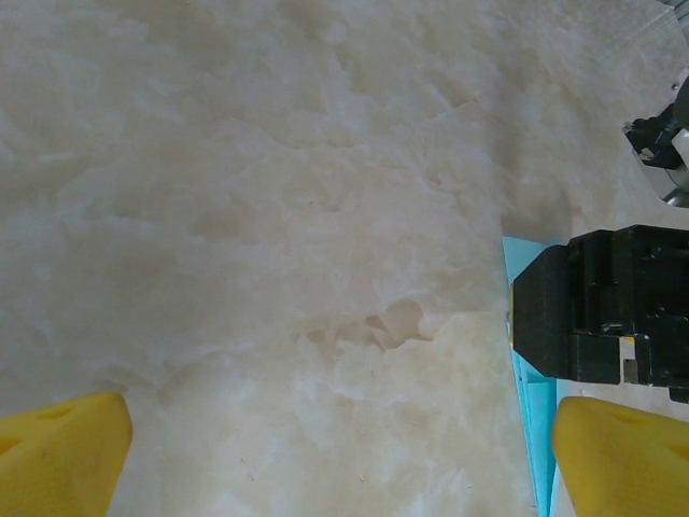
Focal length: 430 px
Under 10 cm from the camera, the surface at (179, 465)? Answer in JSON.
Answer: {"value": false}
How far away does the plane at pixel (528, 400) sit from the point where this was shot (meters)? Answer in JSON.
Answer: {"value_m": 0.27}
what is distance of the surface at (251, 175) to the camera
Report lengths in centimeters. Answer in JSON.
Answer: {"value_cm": 23}
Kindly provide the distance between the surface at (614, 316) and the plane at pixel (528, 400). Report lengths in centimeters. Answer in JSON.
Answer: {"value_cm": 12}
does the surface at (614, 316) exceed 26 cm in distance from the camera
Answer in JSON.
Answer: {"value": false}
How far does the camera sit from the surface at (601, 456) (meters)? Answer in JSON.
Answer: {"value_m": 0.08}
